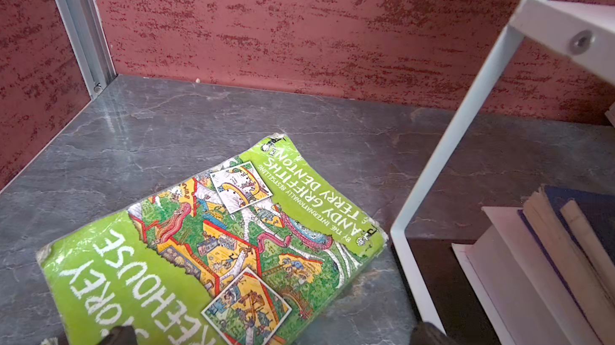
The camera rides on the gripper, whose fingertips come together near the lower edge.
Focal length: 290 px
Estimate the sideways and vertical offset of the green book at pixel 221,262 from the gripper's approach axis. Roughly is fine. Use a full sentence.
It's 3 centimetres to the left and 4 centimetres down in the gripper's frame.
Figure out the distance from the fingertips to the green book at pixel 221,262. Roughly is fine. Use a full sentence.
Right now, the green book at pixel 221,262 is 10 centimetres from the gripper tips.
